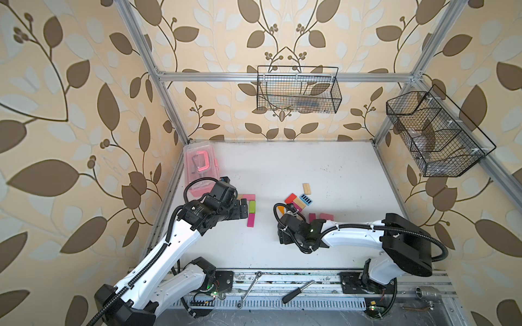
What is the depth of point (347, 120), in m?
1.14
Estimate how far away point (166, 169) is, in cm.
102.6
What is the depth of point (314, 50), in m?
0.85
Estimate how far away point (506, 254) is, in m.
0.58
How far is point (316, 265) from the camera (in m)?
0.81
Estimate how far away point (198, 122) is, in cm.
116.4
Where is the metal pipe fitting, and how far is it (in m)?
(429, 292), 0.694 m
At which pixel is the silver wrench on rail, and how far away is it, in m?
(259, 274), 0.773 m
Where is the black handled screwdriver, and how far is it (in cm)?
(298, 291), 72.6 cm
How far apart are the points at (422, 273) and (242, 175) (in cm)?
80.7
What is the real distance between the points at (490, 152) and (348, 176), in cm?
53.8
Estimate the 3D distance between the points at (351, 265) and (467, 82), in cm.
78.7
